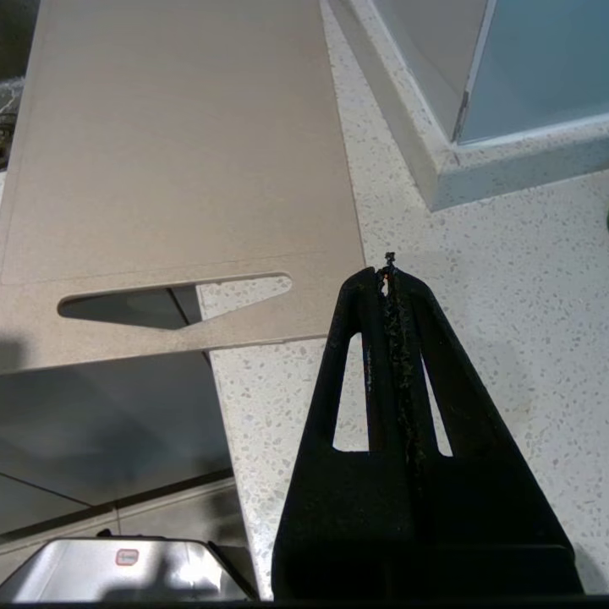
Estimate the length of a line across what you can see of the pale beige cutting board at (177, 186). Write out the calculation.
Real size ≈ 24.5 cm
Edge pixels: (5, 186), (350, 186)
Size in pixels = 350 − 5 = 345 px
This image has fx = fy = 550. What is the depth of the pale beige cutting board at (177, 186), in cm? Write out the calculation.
Distance from the camera = focal length × real size / size in pixels = 550 × 24.5 / 345 = 39.1 cm
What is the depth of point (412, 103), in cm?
36.7
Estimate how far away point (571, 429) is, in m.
0.309
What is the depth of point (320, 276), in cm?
34.8
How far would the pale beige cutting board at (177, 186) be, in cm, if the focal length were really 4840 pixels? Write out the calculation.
Distance from the camera = focal length × real size / size in pixels = 4840 × 24.5 / 345 = 343.7 cm
